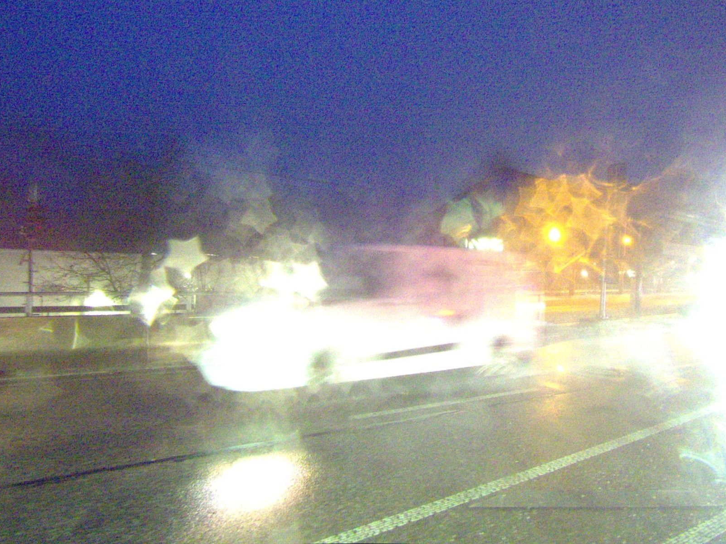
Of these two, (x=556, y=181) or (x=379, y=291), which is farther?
(x=556, y=181)

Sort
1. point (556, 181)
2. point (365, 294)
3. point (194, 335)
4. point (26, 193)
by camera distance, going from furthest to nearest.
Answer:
point (556, 181) → point (26, 193) → point (194, 335) → point (365, 294)

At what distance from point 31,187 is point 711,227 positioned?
103ft

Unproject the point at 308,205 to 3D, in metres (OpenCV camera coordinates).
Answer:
(-3.84, -4.48, 31.48)

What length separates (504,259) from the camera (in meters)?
6.92

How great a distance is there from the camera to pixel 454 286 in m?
6.30

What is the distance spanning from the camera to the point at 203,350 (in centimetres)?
754

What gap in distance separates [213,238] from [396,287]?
30.2 m

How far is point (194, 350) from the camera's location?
7433 mm

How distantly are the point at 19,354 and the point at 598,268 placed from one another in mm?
14758

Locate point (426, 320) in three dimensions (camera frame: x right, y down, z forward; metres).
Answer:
(0.86, 0.63, 6.01)

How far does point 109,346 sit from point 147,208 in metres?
24.1

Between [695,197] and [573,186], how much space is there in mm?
15274

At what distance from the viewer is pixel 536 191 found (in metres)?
28.2

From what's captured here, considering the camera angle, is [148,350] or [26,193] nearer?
[148,350]

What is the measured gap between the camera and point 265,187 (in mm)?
32003

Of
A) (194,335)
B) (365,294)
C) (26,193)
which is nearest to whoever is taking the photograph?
(365,294)

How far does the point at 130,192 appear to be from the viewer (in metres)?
27.2

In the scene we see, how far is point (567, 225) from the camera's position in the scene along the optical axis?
15379mm

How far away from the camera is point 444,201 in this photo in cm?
2780

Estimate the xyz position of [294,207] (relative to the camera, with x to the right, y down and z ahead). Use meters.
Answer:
(-4.68, -4.20, 30.43)

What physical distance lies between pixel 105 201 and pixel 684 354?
26492 mm

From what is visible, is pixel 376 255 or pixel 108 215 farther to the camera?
pixel 108 215
